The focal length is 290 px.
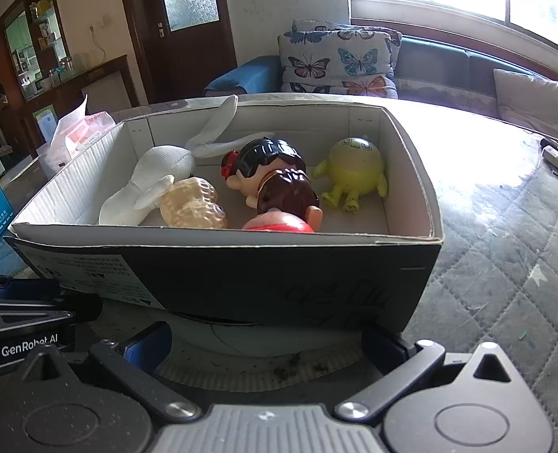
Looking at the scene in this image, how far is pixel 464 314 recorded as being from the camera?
153 millimetres

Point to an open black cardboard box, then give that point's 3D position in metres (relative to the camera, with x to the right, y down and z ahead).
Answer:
(266,279), at (-0.005, 0.023, 0.126)

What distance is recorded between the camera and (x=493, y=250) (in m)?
0.19

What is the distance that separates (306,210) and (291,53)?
1.51 meters

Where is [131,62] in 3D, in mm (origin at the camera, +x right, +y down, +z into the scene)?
(-1191, -1390, 1930)

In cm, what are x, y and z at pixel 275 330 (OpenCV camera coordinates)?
(-0.2, 6.0, 16.1)

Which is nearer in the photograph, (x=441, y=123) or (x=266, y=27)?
(x=441, y=123)

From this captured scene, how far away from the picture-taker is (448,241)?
0.659 ft

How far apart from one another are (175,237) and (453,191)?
25.4 cm

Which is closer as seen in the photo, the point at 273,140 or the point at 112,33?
the point at 273,140

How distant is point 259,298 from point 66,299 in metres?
0.12

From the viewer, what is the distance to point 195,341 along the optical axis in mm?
160

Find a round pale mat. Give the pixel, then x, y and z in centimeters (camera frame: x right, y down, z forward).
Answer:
(259,363), at (-1.0, 7.4, 14.7)

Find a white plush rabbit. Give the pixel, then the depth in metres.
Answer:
[147, 185], 0.213 metres

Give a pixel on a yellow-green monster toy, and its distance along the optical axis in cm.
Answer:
(353, 169), 22.0 cm

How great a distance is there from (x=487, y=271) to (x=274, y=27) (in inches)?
77.04

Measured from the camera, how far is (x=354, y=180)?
0.22 metres

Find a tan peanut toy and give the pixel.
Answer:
(191, 209)

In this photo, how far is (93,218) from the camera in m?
0.25

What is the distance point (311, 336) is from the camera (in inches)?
6.15

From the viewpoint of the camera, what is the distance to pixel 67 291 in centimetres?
18.5

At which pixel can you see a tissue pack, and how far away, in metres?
(77,137), 0.345 metres

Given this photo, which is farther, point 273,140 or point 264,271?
point 273,140
